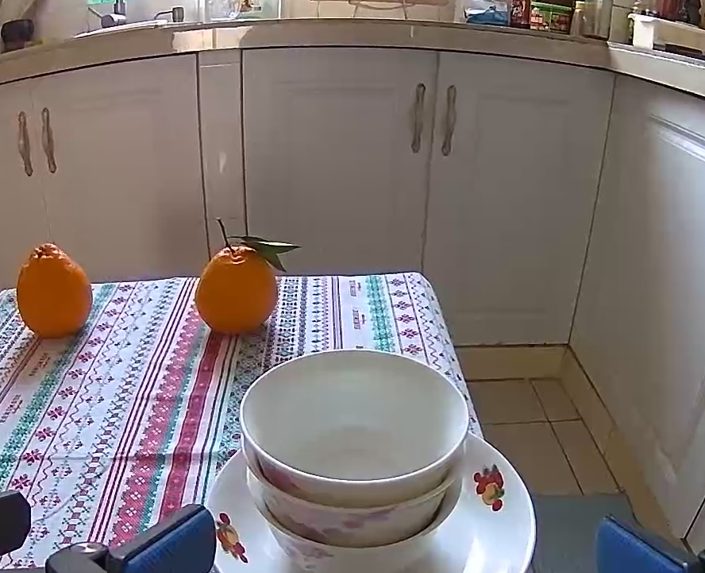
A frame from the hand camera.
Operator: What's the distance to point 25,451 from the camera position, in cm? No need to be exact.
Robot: 40 centimeters
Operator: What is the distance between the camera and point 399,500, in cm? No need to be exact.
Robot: 23 centimeters
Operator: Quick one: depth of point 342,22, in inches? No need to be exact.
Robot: 40 inches
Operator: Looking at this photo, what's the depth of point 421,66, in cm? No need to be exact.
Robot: 110 centimeters
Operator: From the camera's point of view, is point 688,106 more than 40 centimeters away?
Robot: yep
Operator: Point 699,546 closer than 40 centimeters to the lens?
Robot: nope
